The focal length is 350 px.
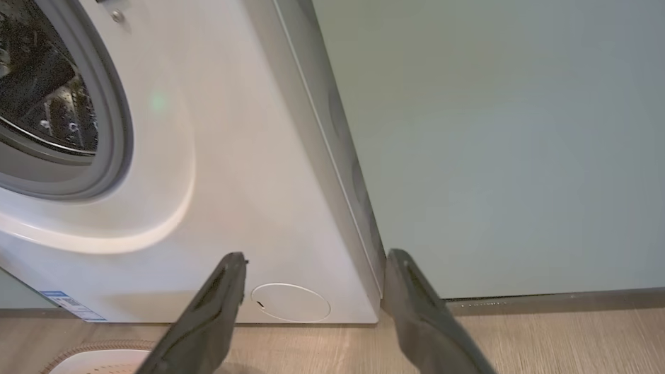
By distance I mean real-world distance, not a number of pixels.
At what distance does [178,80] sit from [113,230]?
10.94 inches

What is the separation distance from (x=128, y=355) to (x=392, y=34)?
48.7cm

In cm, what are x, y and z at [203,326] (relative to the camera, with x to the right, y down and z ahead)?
(-2.8, 3.1, 7.3)

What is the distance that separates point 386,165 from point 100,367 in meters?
0.487

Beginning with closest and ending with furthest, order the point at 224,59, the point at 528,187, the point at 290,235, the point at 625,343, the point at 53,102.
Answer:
1. the point at 224,59
2. the point at 528,187
3. the point at 290,235
4. the point at 625,343
5. the point at 53,102

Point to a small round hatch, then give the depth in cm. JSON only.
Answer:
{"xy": [289, 302], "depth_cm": 46.5}

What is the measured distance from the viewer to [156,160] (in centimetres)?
33.4

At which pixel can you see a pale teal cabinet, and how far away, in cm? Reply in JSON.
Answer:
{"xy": [532, 126], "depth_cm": 25.4}

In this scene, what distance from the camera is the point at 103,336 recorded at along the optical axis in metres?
0.635

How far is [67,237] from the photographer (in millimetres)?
441

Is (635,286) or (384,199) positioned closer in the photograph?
(384,199)

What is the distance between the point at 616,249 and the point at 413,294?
1.169ft

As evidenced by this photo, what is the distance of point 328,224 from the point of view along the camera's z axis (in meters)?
0.339

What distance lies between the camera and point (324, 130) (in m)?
0.284

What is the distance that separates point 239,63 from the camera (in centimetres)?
23.5

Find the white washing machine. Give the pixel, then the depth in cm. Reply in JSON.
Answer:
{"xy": [227, 163], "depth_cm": 30.0}

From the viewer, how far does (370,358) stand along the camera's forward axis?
469 millimetres

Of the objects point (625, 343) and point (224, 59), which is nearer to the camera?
point (224, 59)

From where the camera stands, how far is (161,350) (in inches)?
2.58

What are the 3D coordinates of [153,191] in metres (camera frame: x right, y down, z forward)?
(-0.197, 0.006, 0.368)
